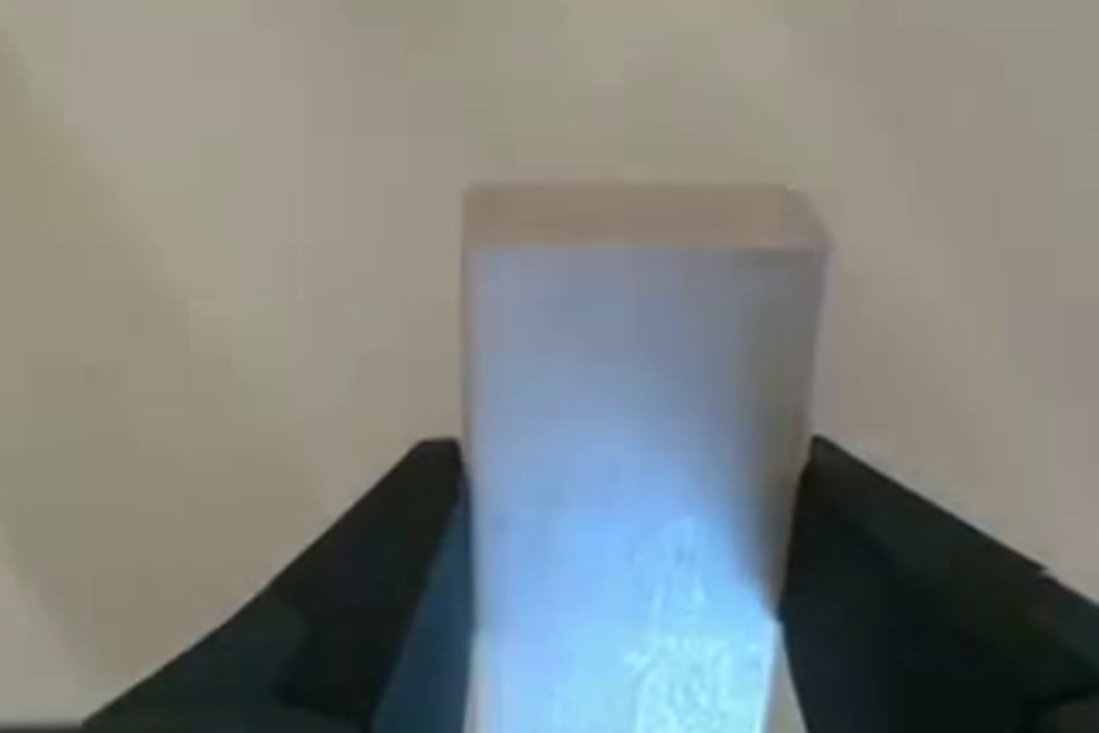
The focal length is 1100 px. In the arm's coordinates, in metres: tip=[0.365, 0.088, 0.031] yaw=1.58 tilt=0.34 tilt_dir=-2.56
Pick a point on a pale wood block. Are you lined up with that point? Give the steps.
Pale wood block: pixel (646, 432)
Spot straight below the gripper: (619, 498)
Offset right in the image ≈ 0.003 m
Offset up in the image ≈ 0.009 m
Image right, in the arm's axes = (cos(yaw), sin(yaw)) = (cos(1.58), sin(1.58)) = (-0.009, 1.000)
Image up, in the arm's axes = (-sin(yaw), cos(yaw)) = (-1.000, -0.009)
Move = offset right × image right + offset up × image up = 0.003 × (-0.009, 1.000) + 0.009 × (-1.000, -0.009) = (-0.009, 0.003) m
Target = tip + move = (0.365, 0.088) + (-0.009, 0.003) = (0.356, 0.091) m
Distance to move = √((-0.009)² + 0.003²) = 0.009 m
Lined up (within 0.02 m)? 0.009 < 0.02, so yes
